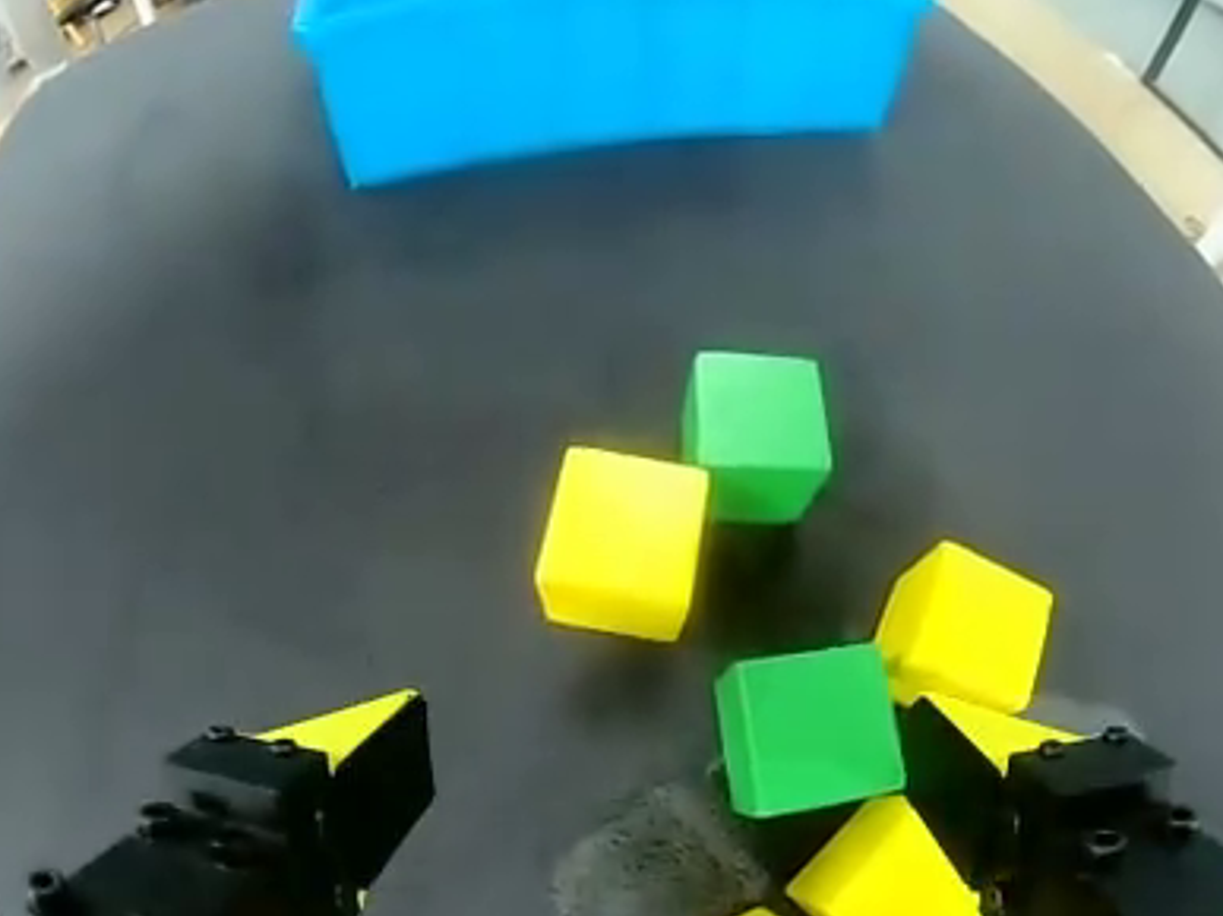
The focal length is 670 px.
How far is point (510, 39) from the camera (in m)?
0.173
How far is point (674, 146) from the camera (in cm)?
22.7
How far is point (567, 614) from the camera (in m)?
0.137
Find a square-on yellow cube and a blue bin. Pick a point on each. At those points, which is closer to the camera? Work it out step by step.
Square-on yellow cube: pixel (620, 548), depth ≈ 12.5 cm
Blue bin: pixel (523, 17), depth ≈ 16.7 cm
Depths: 12.5 < 16.7
Closer: square-on yellow cube
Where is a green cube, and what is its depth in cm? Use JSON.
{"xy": [810, 728], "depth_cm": 11.2}
